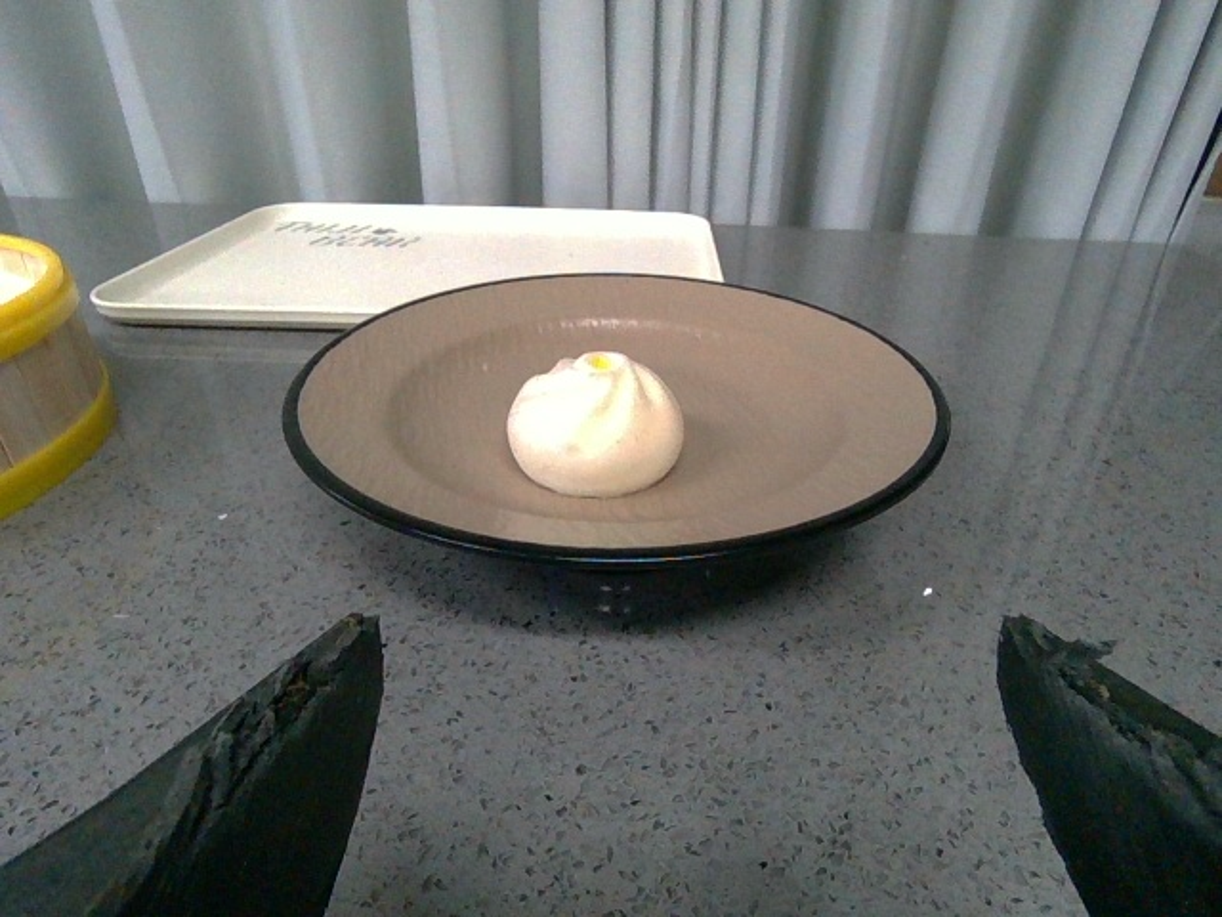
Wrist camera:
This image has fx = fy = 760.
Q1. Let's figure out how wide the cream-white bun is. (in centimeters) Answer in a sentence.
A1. The breadth of the cream-white bun is about 5.7cm.

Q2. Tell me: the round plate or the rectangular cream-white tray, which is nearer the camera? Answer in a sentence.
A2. Between the rectangular cream-white tray and the round plate, the nearer to the camera turns out to be the round plate.

